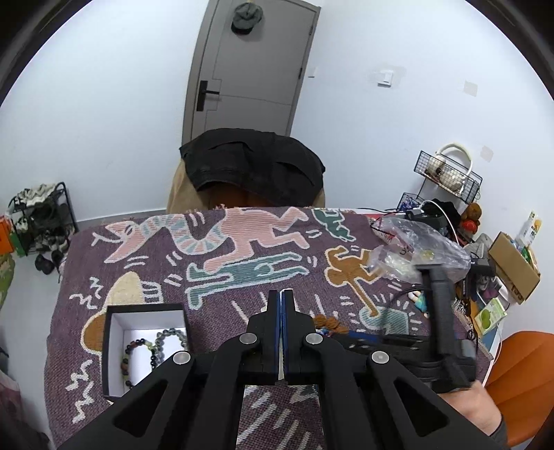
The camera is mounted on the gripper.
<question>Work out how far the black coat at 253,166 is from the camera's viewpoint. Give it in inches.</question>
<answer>Maybe 25.5 in.</answer>
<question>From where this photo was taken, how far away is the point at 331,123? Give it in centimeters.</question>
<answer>It's 122.3 cm away.</answer>
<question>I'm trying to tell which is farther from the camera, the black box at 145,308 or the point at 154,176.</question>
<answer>That's the point at 154,176.</answer>
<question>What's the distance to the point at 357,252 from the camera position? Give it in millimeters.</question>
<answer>The depth is 482 mm.</answer>
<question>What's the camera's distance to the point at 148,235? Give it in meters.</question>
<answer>Depth: 0.369 m.</answer>
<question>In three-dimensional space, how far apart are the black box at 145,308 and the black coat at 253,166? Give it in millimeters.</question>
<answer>Close to 548 mm.</answer>
